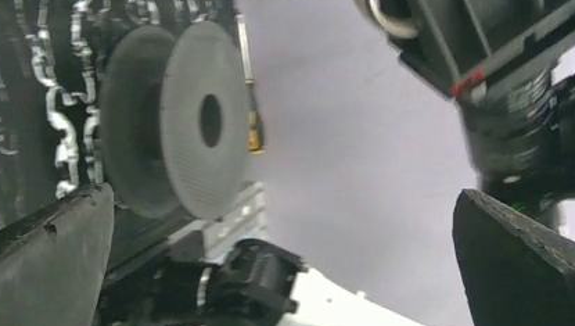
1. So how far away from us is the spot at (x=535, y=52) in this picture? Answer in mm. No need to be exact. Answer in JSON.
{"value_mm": 308}
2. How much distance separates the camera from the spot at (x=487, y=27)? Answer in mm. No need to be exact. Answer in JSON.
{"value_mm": 300}
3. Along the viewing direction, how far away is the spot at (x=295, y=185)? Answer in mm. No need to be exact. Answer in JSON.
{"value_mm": 869}
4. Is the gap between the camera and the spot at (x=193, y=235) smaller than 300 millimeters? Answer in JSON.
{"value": false}
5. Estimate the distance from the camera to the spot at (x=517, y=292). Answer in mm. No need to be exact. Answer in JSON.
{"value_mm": 109}
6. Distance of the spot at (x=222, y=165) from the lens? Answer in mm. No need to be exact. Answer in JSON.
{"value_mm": 627}
